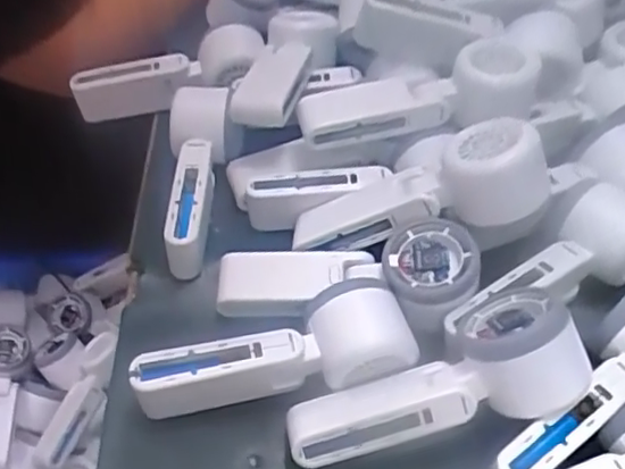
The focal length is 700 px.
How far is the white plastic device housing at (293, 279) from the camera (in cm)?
45.3
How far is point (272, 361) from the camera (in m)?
0.399
